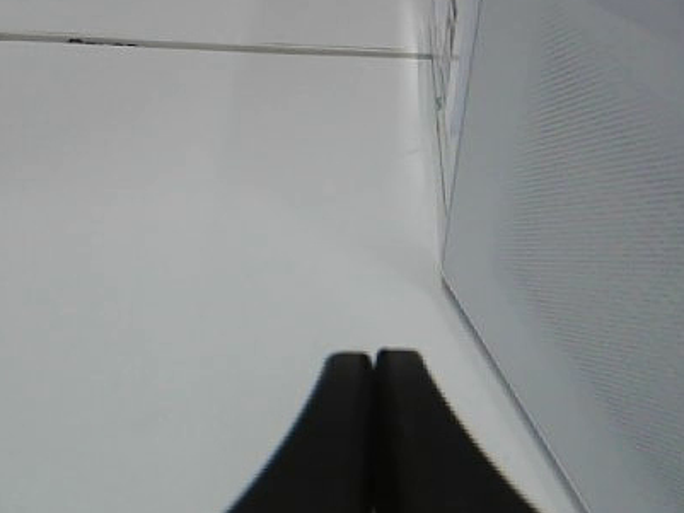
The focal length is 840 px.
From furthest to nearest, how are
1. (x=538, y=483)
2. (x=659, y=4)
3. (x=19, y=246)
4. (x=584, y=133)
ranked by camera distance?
1. (x=19, y=246)
2. (x=538, y=483)
3. (x=584, y=133)
4. (x=659, y=4)

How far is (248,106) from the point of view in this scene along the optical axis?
57.2 cm

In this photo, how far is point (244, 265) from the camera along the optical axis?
0.473 meters

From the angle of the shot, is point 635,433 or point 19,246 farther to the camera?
point 19,246

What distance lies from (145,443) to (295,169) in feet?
0.654

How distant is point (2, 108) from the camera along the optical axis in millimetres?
575

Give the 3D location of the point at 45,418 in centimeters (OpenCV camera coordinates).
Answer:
(-13.9, 7.5, 40.9)

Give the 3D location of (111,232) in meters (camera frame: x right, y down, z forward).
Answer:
(-0.133, -0.014, 0.493)

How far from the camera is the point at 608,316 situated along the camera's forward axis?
1.033 feet

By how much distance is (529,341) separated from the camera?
381 mm

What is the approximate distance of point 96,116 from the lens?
1.863 feet

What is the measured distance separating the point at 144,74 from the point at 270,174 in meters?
0.146

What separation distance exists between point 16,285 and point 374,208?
203mm

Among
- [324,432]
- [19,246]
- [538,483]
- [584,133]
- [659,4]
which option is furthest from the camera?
[19,246]

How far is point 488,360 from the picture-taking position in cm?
42.9

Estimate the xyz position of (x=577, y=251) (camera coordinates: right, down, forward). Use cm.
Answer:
(9.1, -0.2, 32.4)

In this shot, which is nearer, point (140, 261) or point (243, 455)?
point (243, 455)

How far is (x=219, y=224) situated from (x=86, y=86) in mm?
174

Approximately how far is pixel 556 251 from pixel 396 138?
0.743 feet

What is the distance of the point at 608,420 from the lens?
33.4 cm

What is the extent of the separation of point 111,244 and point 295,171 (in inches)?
4.68

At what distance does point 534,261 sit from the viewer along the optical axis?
359 mm

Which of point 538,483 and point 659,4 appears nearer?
point 659,4
